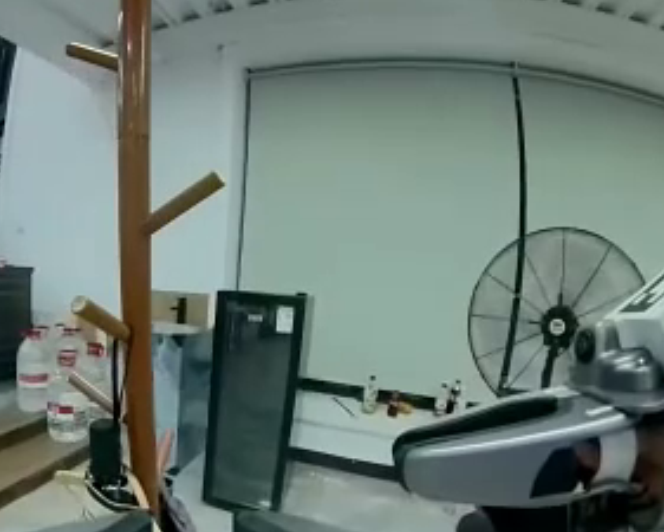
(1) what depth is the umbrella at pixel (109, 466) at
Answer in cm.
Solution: 26.4 cm.
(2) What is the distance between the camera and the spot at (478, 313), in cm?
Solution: It's about 157.9 cm away.
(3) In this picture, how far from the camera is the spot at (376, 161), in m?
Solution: That's 2.247 m.
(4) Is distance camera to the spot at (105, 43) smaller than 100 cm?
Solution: no
